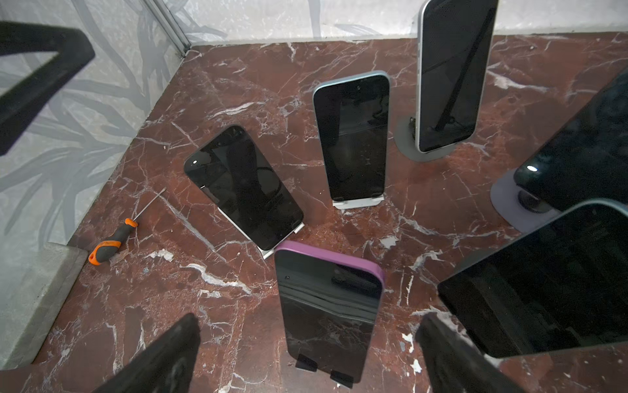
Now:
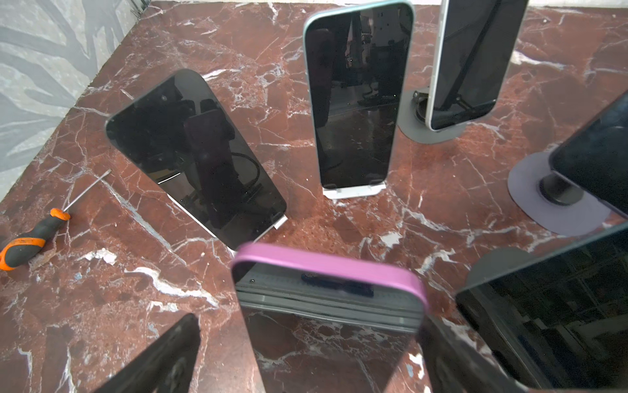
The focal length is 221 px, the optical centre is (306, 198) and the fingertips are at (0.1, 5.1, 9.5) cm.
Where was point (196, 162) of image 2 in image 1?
[234, 182]
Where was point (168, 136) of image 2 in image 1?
[214, 163]
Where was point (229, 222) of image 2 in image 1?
[257, 227]
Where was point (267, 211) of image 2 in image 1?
[288, 219]
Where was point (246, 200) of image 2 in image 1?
[269, 209]
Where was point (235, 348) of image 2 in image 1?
[265, 326]
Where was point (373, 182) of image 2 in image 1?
[374, 195]
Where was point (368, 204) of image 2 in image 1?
[370, 213]
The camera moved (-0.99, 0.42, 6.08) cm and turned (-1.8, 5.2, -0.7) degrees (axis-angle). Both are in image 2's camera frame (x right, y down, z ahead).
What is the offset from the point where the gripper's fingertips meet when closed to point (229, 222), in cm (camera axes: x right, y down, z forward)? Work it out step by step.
In image 1: (257, 227)
Lens distortion: small
Without the rotation = (257, 227) rotated by (1.8, -5.2, 0.7) degrees = (235, 220)
Parallax in x = 235 - 229 = 6 px, too small to triangulate
Depth by eye ≈ 20.9 cm
Right of the camera = (x - centre x) · depth / focal length = (229 - 306) · 20.9 / 221 = -7.3 cm
Down from the camera = (y - centre y) · depth / focal length = (222 - 198) · 20.9 / 221 = 2.3 cm
From the fingertips = (right, down, depth) - fingertips = (-7.3, 2.3, 20.9) - (0.1, 5.1, 9.5) = (-7.4, -2.8, 11.4) cm
If I closed now, would that point be between the fingertips? no
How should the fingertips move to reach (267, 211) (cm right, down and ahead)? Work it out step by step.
In image 1: (288, 219)
Lens distortion: small
Without the rotation = (288, 219) rotated by (1.8, -5.2, 0.7) degrees = (267, 212)
Parallax in y = 212 - 211 = 1 px, too small to triangulate
Depth by eye ≈ 22.5 cm
Right of the camera = (x - centre x) · depth / focal length = (267 - 306) · 22.5 / 221 = -4.0 cm
Down from the camera = (y - centre y) · depth / focal length = (211 - 198) · 22.5 / 221 = 1.3 cm
From the fingertips = (right, down, depth) - fingertips = (-4.0, 1.3, 22.5) - (0.1, 5.1, 9.5) = (-4.1, -3.8, 13.0) cm
If I closed now, would that point be between the fingertips? no
